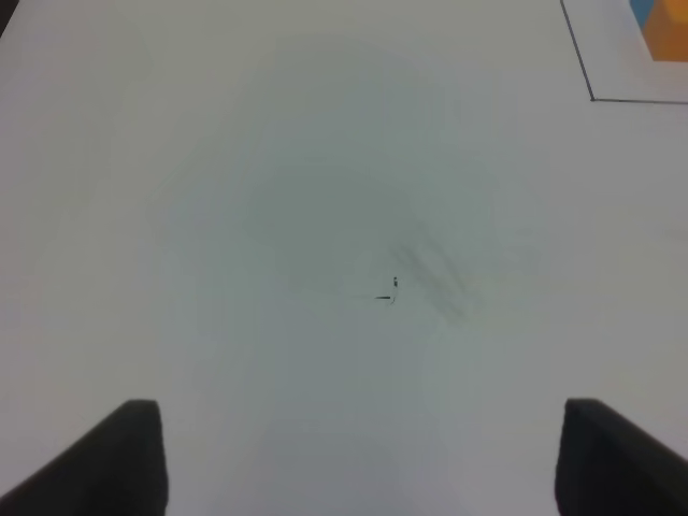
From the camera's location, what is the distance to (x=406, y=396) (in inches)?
14.48

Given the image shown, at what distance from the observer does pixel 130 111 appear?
1.595ft

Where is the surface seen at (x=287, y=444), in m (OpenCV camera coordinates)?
(-0.030, 0.102, 0.351)

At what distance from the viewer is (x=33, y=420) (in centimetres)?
35.6

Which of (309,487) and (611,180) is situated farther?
(611,180)

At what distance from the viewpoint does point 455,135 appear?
0.479 m

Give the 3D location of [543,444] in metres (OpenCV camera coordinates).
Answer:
(0.108, 0.102, 0.354)

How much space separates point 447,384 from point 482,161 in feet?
0.565

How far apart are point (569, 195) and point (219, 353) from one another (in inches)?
10.10

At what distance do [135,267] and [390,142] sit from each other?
0.197 m

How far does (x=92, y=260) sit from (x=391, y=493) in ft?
0.755

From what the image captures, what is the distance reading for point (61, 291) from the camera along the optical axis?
1.315 ft

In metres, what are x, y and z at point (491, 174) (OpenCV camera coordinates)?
(0.104, -0.056, 0.459)

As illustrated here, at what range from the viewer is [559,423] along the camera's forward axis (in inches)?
14.19

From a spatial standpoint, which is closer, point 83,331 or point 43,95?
point 83,331

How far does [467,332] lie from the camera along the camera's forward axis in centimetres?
39.0

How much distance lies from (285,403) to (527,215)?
0.671 ft

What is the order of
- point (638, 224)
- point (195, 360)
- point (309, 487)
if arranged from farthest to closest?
point (638, 224) → point (195, 360) → point (309, 487)

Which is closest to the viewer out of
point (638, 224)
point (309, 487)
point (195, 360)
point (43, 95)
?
point (309, 487)

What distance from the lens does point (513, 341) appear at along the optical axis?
388 mm

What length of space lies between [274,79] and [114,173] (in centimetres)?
14.3

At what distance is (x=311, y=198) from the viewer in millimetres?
445

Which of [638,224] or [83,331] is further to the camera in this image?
[638,224]
